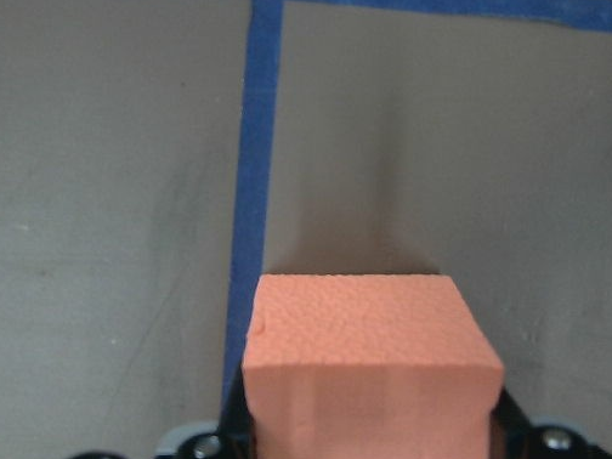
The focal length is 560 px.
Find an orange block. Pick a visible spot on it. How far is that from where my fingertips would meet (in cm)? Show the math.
Where the fingertips would meet: pixel (360, 387), depth ≈ 16.0 cm
Orange block: pixel (373, 373), depth ≈ 12.6 cm
Forward = object depth - fingertip depth = 12.6 - 16.0 = -3.4 cm
Right of the fingertips ≈ 0.0 cm
Down from the fingertips ≈ -1.6 cm
Distance = √(forward² + right² + down²) = √((-3.4)² + 0.0² + (-1.6)²) = 3.8 cm
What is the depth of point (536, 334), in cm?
18.3
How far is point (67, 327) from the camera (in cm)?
17.7
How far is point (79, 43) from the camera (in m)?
0.165
